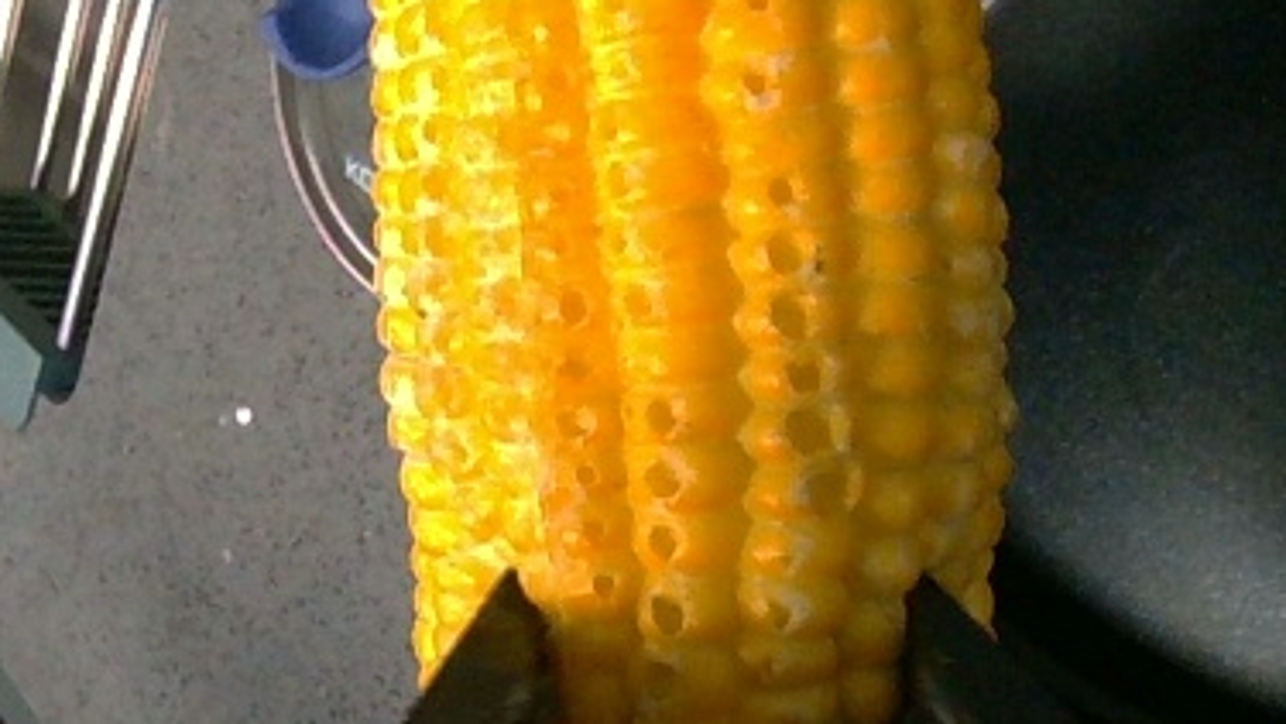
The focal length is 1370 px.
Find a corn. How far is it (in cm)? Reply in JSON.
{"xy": [694, 310], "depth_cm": 8.9}
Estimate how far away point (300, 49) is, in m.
0.305
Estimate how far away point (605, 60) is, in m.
0.091
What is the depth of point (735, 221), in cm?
8.9
